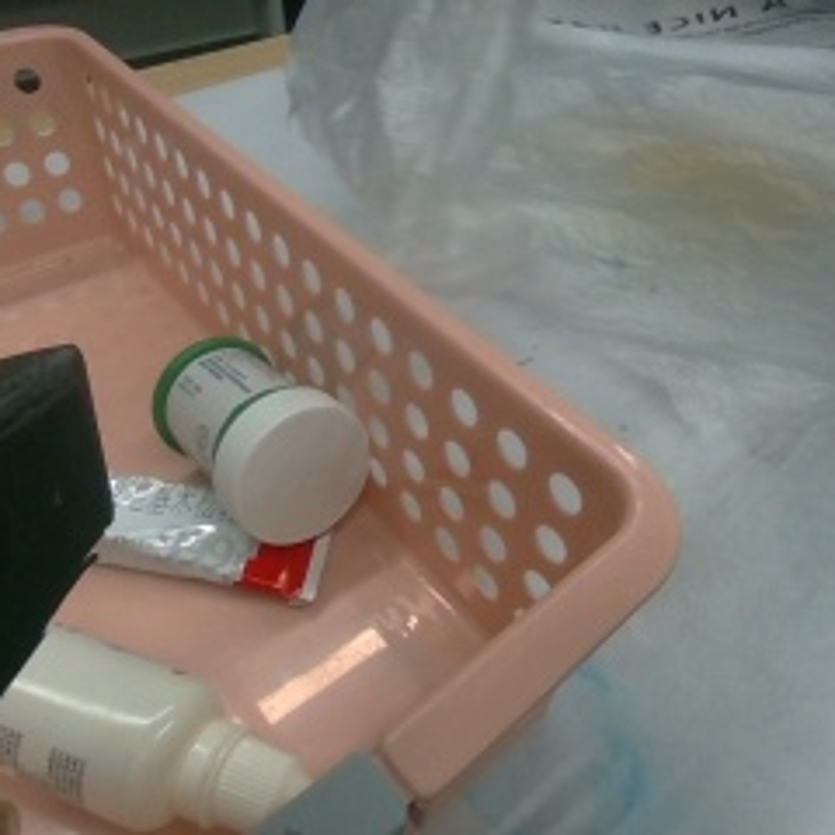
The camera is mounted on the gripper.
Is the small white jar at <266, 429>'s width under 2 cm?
no
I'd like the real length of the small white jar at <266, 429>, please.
Roughly 6.5 cm.
